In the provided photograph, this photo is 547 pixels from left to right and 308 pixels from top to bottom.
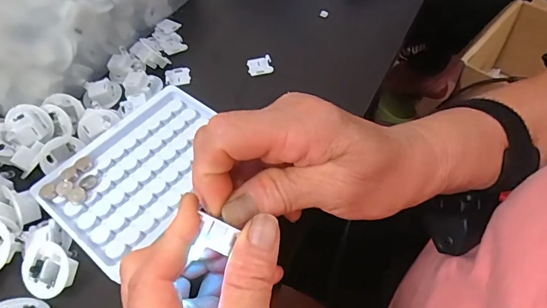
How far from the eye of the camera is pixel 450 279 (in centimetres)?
28.0

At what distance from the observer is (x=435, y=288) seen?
290 mm

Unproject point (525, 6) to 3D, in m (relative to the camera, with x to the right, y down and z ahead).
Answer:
(0.420, -0.246, 0.676)

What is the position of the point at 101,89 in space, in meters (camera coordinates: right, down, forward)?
(-0.142, -0.053, 0.334)

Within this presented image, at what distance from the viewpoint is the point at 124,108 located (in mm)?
329

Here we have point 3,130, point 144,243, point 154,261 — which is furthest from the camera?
point 3,130

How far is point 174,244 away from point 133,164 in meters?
0.12

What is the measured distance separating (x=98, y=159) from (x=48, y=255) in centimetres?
7.4

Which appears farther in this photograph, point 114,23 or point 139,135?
point 114,23

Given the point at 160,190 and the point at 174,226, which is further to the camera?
the point at 160,190

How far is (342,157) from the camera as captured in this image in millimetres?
189

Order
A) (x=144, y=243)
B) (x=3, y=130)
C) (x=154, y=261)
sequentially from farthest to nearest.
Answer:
(x=3, y=130) → (x=144, y=243) → (x=154, y=261)

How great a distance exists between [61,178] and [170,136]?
0.08 m

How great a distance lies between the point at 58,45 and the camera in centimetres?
31.2

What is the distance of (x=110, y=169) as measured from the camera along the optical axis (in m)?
0.29

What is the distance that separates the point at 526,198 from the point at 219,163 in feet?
0.59

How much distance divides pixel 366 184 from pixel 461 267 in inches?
5.15

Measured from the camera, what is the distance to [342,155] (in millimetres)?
189

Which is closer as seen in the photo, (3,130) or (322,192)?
(322,192)

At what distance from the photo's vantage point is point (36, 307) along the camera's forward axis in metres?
0.24

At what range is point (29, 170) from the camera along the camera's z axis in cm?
29.1

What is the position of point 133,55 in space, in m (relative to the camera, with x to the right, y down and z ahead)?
(-0.130, -0.091, 0.374)

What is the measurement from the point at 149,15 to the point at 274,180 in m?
0.26
